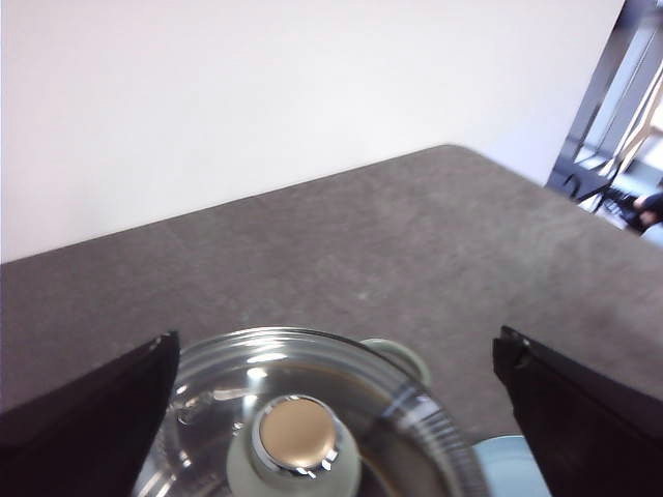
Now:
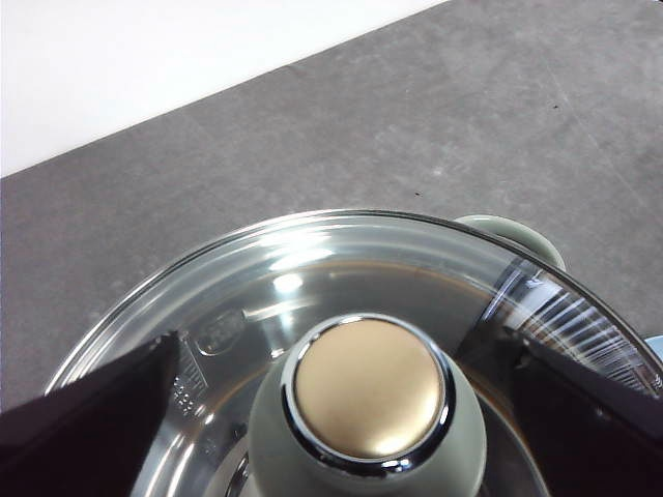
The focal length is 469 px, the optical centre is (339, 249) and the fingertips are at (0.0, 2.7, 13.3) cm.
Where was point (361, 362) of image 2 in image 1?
[297, 420]
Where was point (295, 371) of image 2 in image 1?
[262, 422]
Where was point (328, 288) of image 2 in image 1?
[278, 380]
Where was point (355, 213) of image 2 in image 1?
[299, 331]
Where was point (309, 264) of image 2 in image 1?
[266, 363]
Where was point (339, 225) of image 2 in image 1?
[288, 337]
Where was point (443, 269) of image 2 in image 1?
[352, 374]
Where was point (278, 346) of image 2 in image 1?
[238, 420]
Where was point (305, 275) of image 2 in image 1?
[263, 370]
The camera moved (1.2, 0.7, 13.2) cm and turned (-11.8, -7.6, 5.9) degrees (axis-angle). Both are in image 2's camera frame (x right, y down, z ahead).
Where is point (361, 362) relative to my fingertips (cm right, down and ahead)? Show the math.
Same point in image 1: (297, 420)
Lens distortion: small
Without the rotation = (297, 420) rotated by (11.8, 7.6, -5.9) degrees = (372, 317)
Disparity in y = 317 - 362 = -45 px
Pixels from centre = 317 - 249 = 68 px
Depth = (focal length * move down - pixels from centre * move ahead) / disparity = (469 * 0.7 - 68 * 13.2) / (-45) = (328.3 - 897.6) / (-45) = -569.3 / (-45) = 12.7 cm
Right of the camera = (x - centre x) * depth / focal length = (361 - 339) * 12.7 / 469 = 0.6 cm
Down from the camera = (y - centre y) * depth / focal length = (362 - 249) * 12.7 / 469 = 3.1 cm
Offset = (right, down, depth) - fingertips = (0.6, 3.1, 12.7) - (0.0, 2.7, 13.3) = (0.6, 0.4, -0.6) cm
Is that point where the fingertips would close? yes
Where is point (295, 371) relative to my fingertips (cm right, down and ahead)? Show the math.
Same point in image 1: (262, 422)
Lens distortion: small
Without the rotation = (262, 422) rotated by (11.8, 7.6, -5.9) degrees = (340, 321)
Disparity in y = 321 - 371 = -50 px
Pixels from centre = 321 - 249 = 72 px
Depth = (focal length * move down - pixels from centre * move ahead) / disparity = (469 * 0.7 - 72 * 13.2) / (-50) = (328.3 - 950.4) / (-50) = -622.1 / (-50) = 12.4 cm
Right of the camera = (x - centre x) * depth / focal length = (295 - 339) * 12.4 / 469 = -1.2 cm
Down from the camera = (y - centre y) * depth / focal length = (371 - 249) * 12.4 / 469 = 3.2 cm
Offset = (right, down, depth) - fingertips = (-1.2, 3.2, 12.4) - (0.0, 2.7, 13.3) = (-1.2, 0.5, -0.9) cm
Is that point where the fingertips would close? yes
